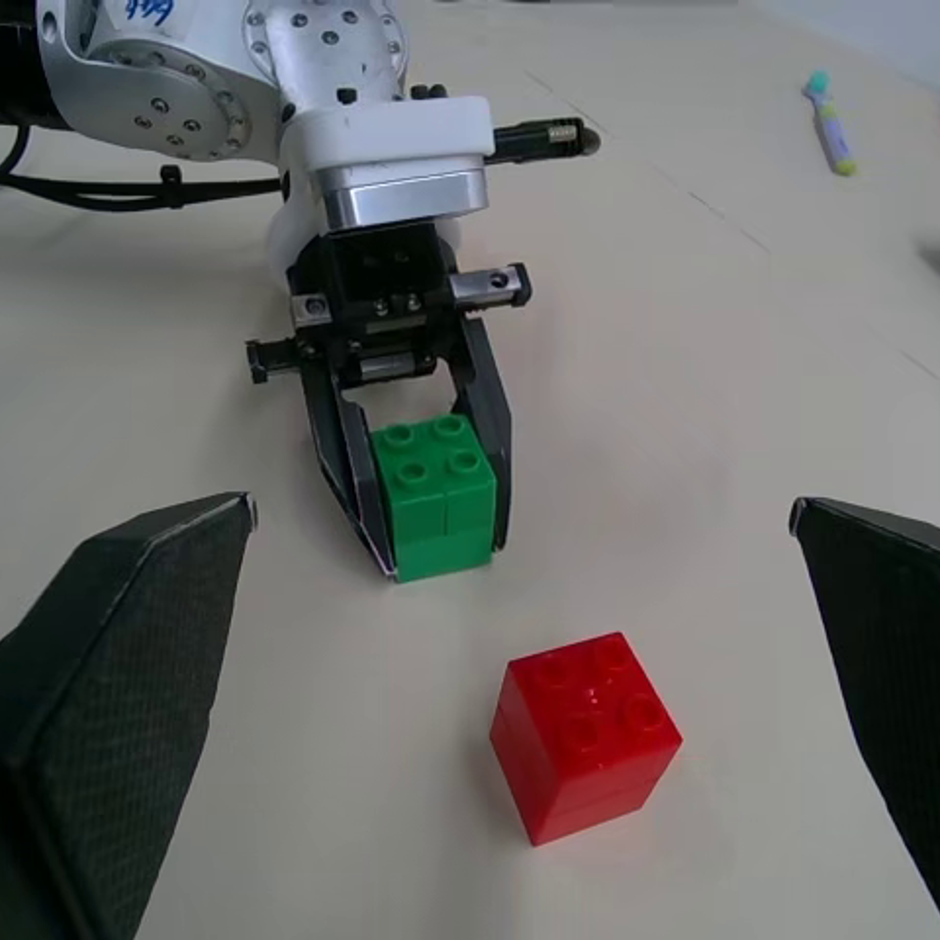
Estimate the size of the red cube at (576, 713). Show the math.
True size ~ 4.4 cm
Edges: (554, 651), (614, 817)
Size in pixels = sqrt((614 - 554)**2 + (817 - 651)**2) = 177 px
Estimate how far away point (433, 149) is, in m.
0.191
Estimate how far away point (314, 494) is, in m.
0.258
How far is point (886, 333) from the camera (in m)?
0.383
